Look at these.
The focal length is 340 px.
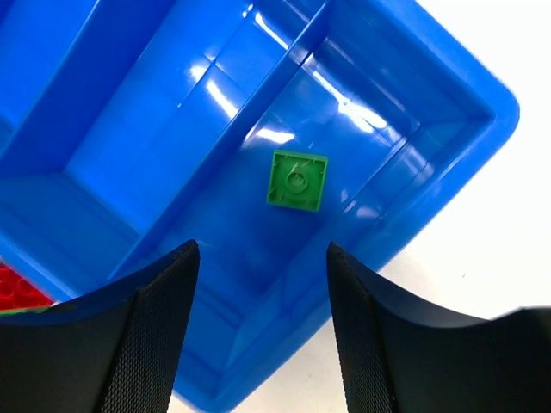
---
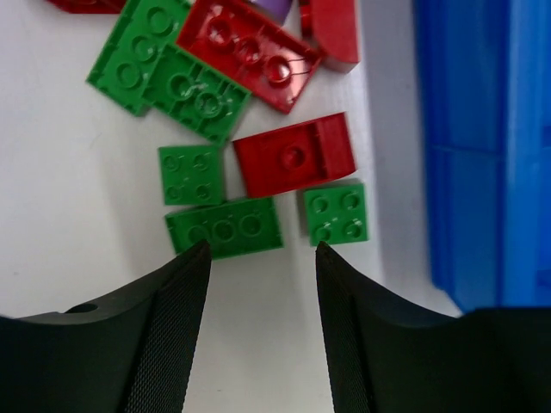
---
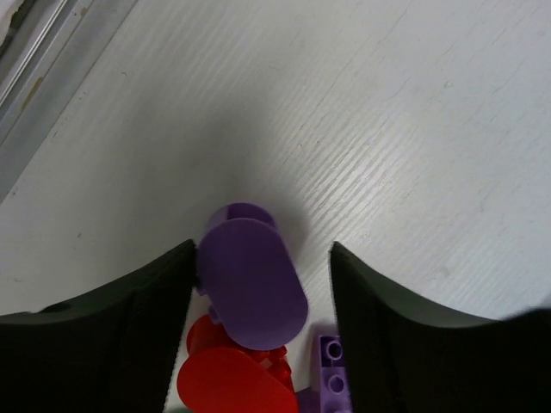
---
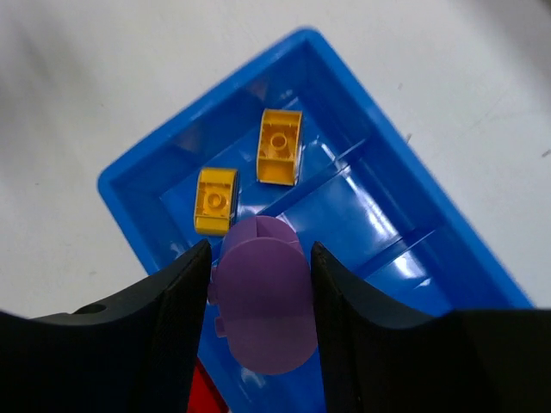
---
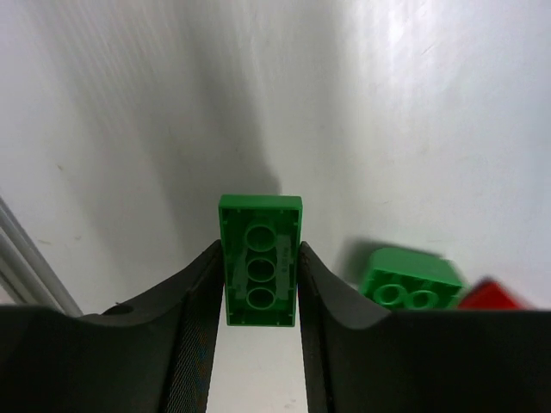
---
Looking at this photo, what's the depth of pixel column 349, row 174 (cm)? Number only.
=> 15.2
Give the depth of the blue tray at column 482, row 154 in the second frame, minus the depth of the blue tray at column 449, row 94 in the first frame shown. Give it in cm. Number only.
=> -2.5
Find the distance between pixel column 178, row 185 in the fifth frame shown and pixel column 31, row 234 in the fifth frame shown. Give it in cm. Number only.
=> 8.5
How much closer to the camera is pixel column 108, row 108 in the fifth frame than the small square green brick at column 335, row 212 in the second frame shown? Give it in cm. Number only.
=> 4.1
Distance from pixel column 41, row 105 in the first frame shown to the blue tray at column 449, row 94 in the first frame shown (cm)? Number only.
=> 19.7
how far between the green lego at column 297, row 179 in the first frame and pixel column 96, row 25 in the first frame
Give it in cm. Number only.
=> 12.9
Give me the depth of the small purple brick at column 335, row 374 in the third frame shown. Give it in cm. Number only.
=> 16.9
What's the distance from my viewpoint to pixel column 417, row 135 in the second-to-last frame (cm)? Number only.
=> 30.6
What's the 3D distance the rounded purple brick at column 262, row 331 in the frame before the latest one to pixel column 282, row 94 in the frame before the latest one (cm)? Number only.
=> 22.2
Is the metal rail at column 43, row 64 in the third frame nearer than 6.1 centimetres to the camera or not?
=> nope
